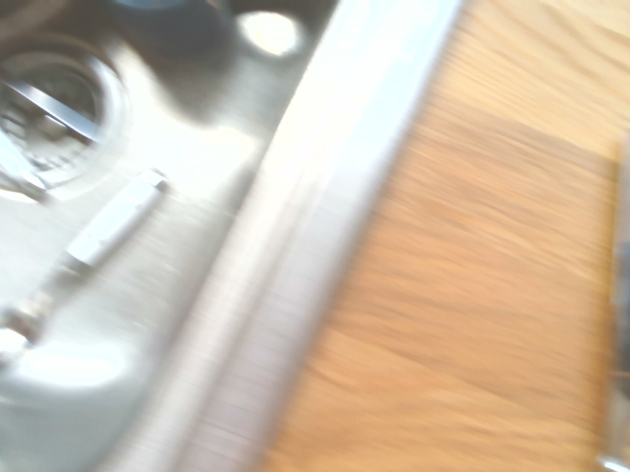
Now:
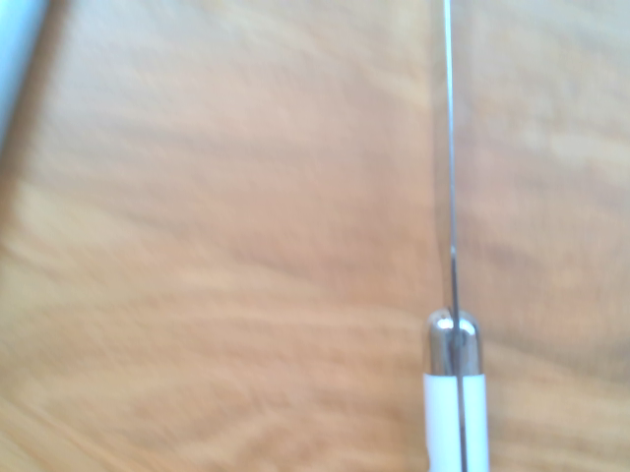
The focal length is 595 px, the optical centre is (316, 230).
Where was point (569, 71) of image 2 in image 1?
out of view
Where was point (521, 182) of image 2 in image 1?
out of view
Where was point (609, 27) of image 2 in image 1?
out of view
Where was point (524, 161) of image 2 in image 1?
out of view
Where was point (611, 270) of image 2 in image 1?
out of view
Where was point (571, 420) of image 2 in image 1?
out of view
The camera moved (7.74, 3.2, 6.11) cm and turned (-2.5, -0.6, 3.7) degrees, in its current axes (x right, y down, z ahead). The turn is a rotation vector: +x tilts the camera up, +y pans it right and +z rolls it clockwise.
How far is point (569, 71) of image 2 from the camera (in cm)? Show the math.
Match in image 1: out of view, so can't triangulate
Depth ≈ 20.1 cm
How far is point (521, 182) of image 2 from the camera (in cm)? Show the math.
Match in image 1: out of view, so can't triangulate
Depth ≈ 20.0 cm
